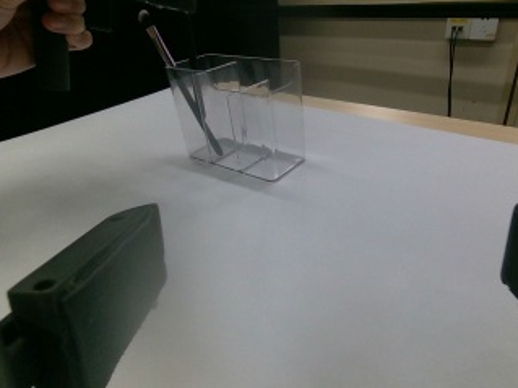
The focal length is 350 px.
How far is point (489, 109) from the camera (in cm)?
137.8
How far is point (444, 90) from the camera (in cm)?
142.5
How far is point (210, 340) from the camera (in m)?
0.196
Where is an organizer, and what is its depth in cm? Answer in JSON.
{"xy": [236, 91], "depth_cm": 30.5}
